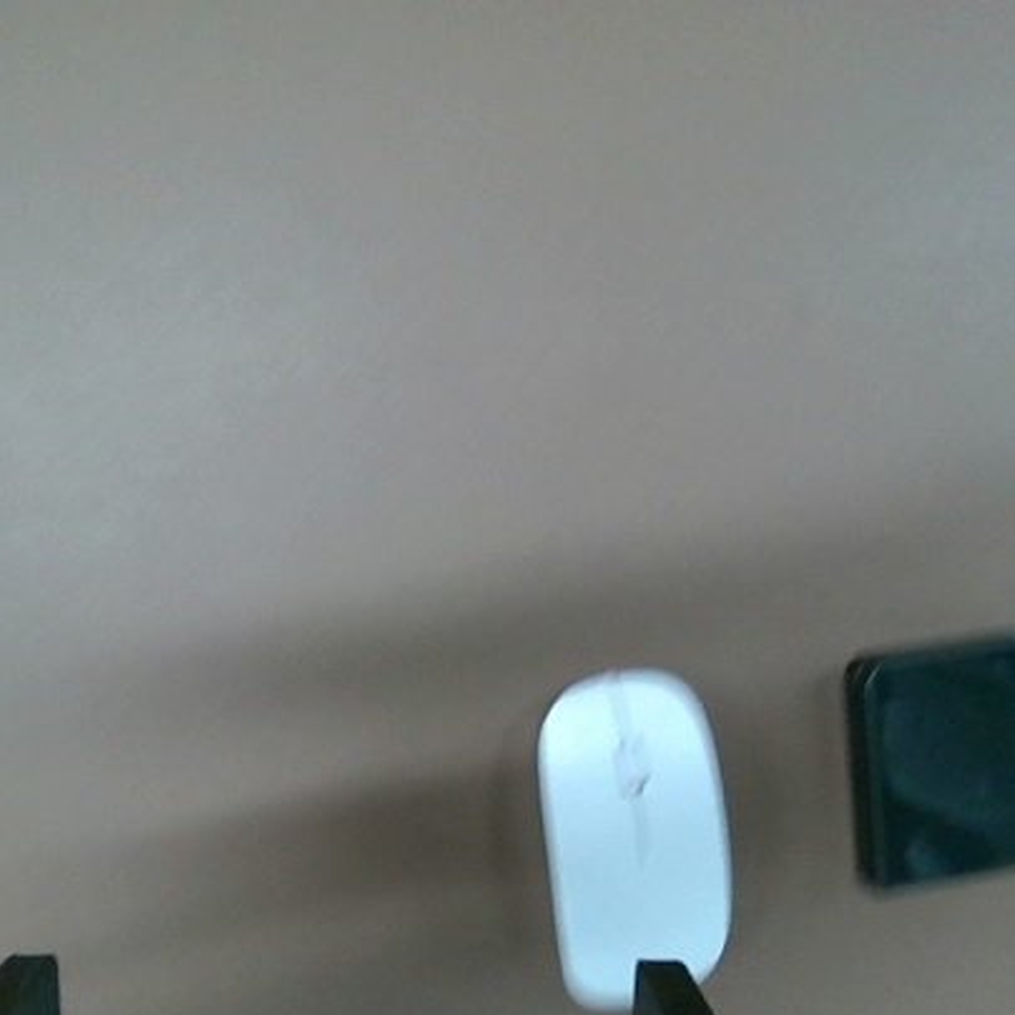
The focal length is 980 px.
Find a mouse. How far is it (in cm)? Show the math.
Pixel: (629, 767)
Edges: (545, 848), (725, 826)
Apparent size = √((725 - 545)² + (848 - 826)²) = 181 px
Physical size ≈ 5.9 cm
Distance = focal length × physical size / apparent size = 980 × 5.9 / 181 = 31.9 cm
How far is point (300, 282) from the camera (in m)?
0.30
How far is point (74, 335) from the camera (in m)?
0.30
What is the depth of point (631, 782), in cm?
31.2
